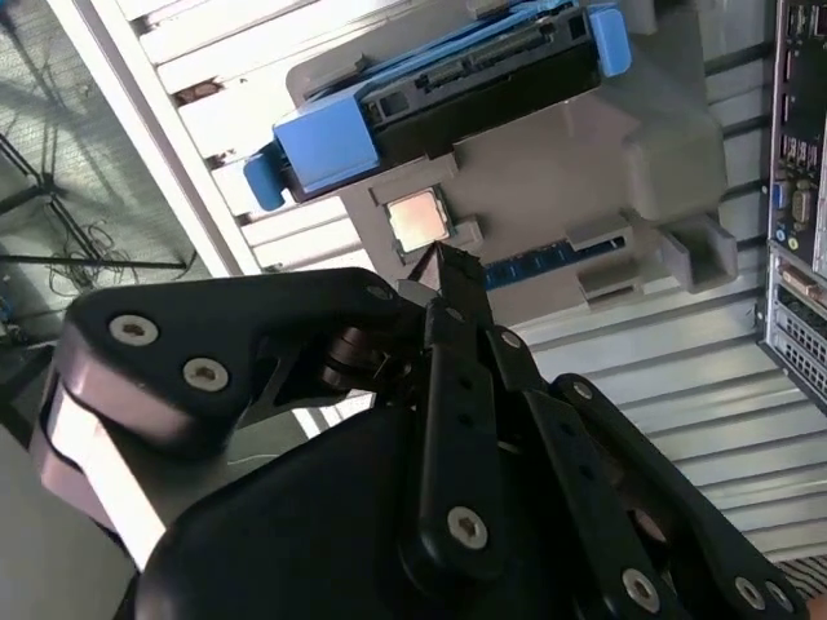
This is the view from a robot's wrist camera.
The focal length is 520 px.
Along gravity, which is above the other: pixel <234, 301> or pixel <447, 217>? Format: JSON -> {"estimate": "pixel <234, 301>"}
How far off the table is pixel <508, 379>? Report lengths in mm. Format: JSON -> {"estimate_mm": 230}
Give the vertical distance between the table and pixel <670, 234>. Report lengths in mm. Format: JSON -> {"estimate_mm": 17}
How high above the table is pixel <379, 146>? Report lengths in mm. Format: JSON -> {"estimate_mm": 156}
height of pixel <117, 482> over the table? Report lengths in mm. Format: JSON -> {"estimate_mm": 270}
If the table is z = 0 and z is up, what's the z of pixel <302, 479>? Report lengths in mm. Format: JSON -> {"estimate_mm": 269}
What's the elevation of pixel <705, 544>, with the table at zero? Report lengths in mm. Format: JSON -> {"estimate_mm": 261}
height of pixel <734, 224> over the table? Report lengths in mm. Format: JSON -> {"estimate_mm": 0}
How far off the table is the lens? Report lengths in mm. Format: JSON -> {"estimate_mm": 315}
